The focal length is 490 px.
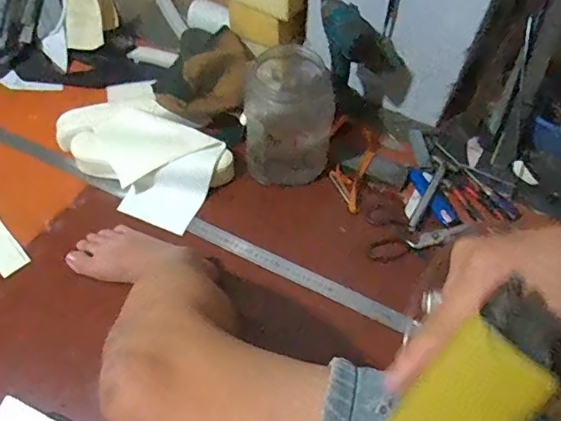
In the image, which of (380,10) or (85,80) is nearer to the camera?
(380,10)

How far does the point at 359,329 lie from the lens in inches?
30.81

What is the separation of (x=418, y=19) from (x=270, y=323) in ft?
1.964

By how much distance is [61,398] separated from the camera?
69.2cm

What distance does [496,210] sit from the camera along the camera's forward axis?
92.5 centimetres

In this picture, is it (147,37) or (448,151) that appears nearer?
(448,151)

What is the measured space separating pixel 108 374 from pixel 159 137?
608 millimetres

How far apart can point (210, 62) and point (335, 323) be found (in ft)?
1.726

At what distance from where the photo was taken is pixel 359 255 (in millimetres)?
861

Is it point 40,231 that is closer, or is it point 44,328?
point 44,328

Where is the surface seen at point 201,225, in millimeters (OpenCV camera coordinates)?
(-140, 26, 876)

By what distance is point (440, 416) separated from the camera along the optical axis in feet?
0.708

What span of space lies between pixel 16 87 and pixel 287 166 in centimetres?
63.9

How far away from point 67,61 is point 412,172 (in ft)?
2.618

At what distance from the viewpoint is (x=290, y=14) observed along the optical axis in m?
0.962

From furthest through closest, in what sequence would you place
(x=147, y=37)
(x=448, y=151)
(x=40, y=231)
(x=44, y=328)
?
1. (x=147, y=37)
2. (x=448, y=151)
3. (x=40, y=231)
4. (x=44, y=328)

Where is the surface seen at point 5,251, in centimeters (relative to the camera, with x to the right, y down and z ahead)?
(-46.9, 7.0, 83.7)

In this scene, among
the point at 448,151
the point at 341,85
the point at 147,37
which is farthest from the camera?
the point at 147,37

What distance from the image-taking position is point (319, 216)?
89.9cm

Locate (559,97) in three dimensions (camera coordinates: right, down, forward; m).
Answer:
(0.595, -0.241, 1.054)

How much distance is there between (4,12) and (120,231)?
608 mm

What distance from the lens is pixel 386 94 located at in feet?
3.359

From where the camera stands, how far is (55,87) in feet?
3.462
